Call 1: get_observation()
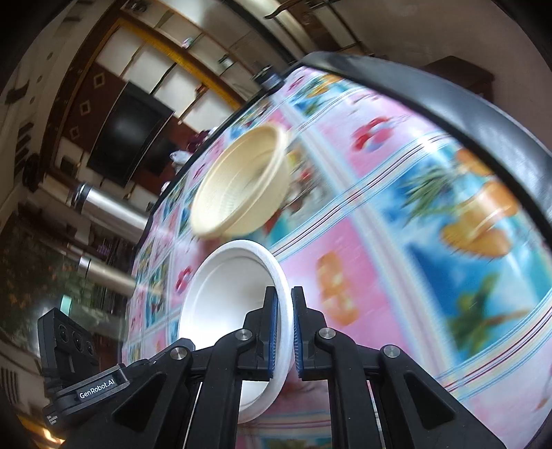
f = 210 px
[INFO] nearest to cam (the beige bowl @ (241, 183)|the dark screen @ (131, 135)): the beige bowl
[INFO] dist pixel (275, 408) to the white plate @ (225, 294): 10.7 cm
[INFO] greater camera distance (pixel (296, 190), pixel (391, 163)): pixel (296, 190)
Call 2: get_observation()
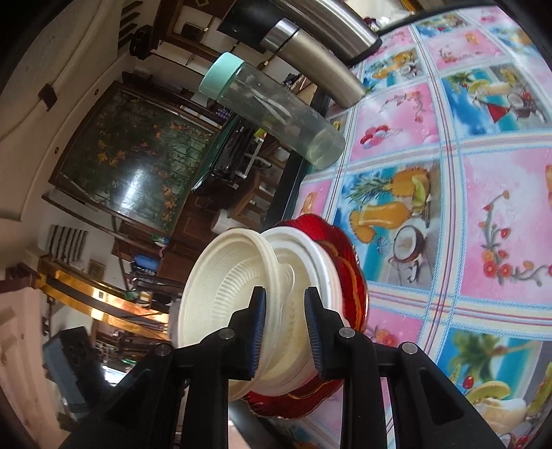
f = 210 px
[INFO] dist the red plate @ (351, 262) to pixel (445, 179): 11.6 cm
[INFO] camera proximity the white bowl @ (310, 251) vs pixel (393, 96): the white bowl @ (310, 251)
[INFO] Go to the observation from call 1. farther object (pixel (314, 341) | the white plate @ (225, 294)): the white plate @ (225, 294)
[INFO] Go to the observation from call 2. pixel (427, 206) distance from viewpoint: 14.9 cm
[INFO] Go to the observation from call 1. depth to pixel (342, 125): 19.4 cm
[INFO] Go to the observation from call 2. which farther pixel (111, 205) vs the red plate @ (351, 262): pixel (111, 205)
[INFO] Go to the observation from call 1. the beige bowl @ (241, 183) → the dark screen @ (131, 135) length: 238.9 cm
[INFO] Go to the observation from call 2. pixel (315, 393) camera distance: 12.9 cm
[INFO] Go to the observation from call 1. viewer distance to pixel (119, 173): 197.0 cm
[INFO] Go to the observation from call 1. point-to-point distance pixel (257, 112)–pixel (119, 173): 256.5 cm
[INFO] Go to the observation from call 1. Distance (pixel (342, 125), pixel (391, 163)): 8.4 cm
